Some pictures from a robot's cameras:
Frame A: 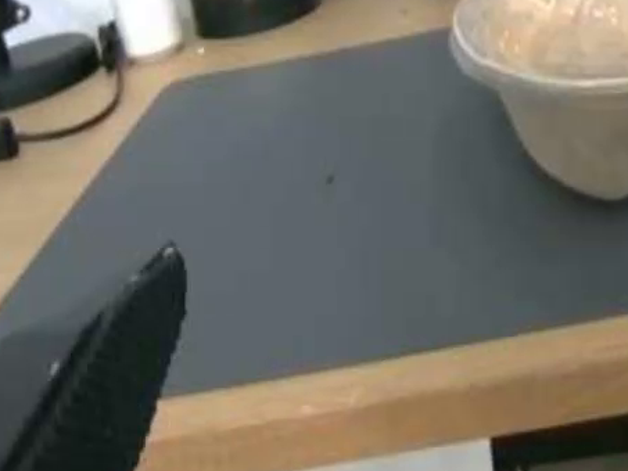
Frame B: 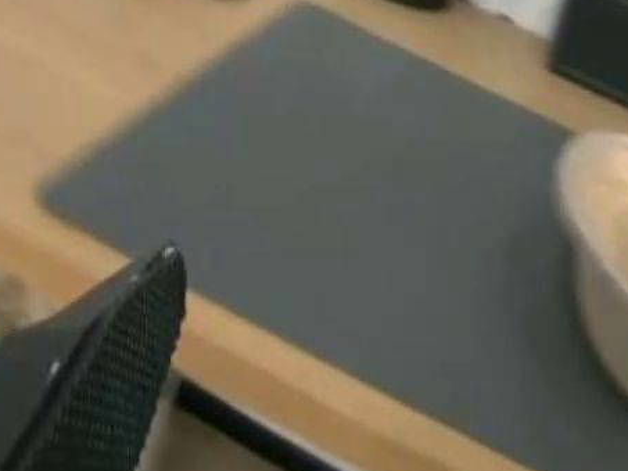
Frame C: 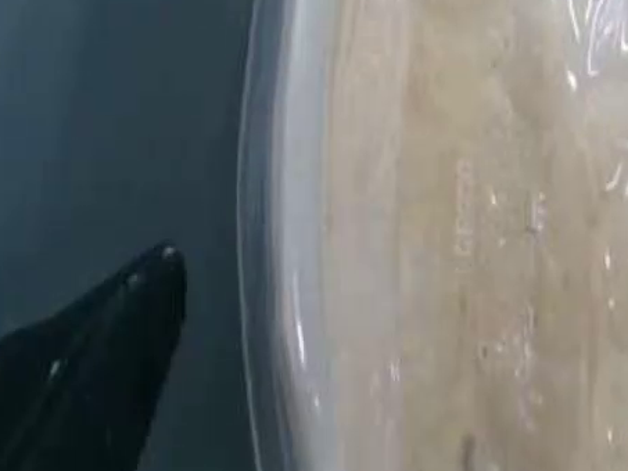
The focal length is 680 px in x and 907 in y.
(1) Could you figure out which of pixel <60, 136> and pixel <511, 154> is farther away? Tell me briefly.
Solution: pixel <511, 154>
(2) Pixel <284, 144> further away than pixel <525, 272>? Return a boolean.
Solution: False
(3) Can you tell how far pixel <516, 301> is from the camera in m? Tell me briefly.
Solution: About 0.171 m from the camera.
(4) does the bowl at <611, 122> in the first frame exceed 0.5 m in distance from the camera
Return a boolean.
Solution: False
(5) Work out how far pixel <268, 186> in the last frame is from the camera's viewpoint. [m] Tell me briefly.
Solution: Roughly 0.100 m.
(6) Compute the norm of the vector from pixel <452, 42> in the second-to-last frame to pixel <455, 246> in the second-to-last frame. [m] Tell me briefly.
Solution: Close to 0.347 m.
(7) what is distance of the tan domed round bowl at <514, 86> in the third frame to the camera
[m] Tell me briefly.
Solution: Maybe 0.172 m.
